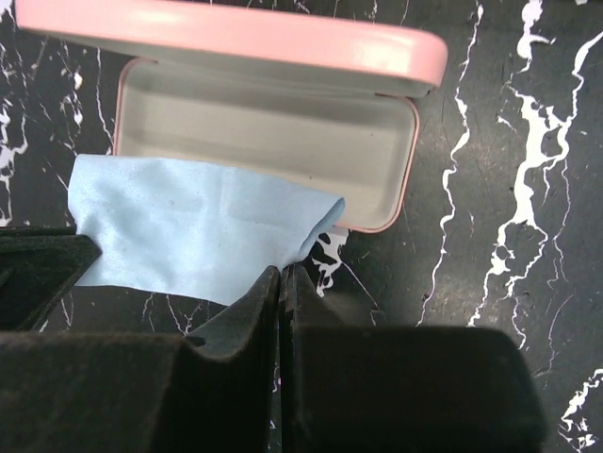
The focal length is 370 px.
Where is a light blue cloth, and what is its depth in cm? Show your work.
Pixel: (179, 226)
Endpoints: (193, 296), (210, 164)
Size in the image = sqrt((210 - 193)**2 + (296 - 164)**2) = 133 px
Actual size ~ 6.1 cm
Depth = focal length * actual size / size in the image = 370 * 6.1 / 133 = 17.0 cm
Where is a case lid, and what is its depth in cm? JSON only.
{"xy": [337, 54], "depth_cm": 11.4}
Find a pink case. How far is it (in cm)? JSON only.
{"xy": [265, 92], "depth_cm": 20.1}
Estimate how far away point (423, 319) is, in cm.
20.6
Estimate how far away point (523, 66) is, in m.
0.178
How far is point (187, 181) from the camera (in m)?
0.173
